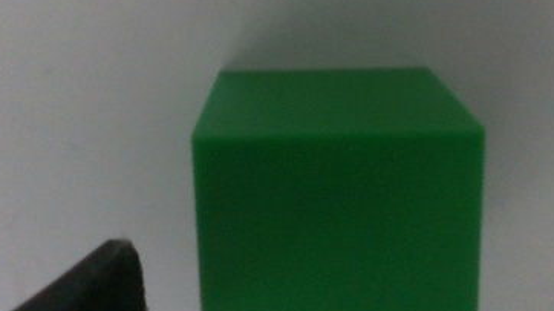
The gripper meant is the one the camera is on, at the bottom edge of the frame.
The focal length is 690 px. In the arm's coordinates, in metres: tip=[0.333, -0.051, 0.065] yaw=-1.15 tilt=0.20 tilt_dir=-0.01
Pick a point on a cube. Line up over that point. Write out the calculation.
Cube: at (337, 221)
Spot straight below the gripper: (351, 297)
Error right in the image ≈ -0.003 m
Error up in the image ≈ 0.016 m
Image right, in the arm's axes = (cos(yaw), sin(yaw)) = (cos(-1.15), sin(-1.15)) = (0.408, -0.913)
Image up, in the arm's axes = (-sin(yaw), cos(yaw)) = (0.913, 0.408)
Move = error right · image right + error up · image up = -0.003 · (0.408, -0.913) + 0.016 · (0.913, 0.408) = (0.013, 0.009) m
Goal = tip + move = (0.333, -0.051) + (0.013, 0.009) = (0.346, -0.042) m
Distance to move = √(0.013² + 0.009²) = 0.016 m
Lined up before moving (within 0.02 m)? 0.016 < 0.02, so yes
